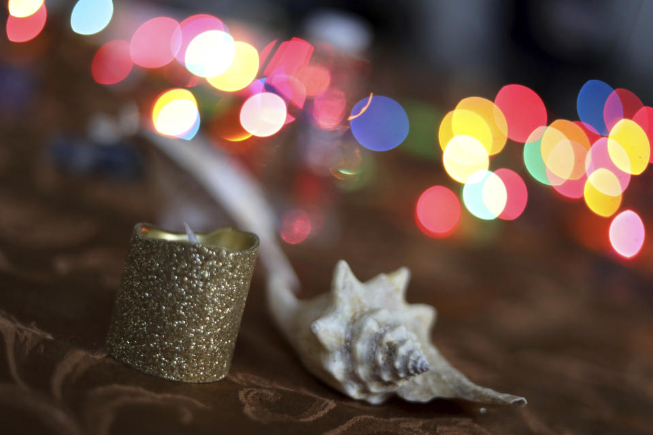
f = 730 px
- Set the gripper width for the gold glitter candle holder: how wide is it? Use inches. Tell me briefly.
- Around 1.5 in across.
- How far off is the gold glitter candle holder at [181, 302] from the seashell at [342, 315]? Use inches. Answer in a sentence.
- My estimate is 1.9 in.
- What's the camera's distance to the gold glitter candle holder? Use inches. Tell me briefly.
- 8.6 in, roughly.
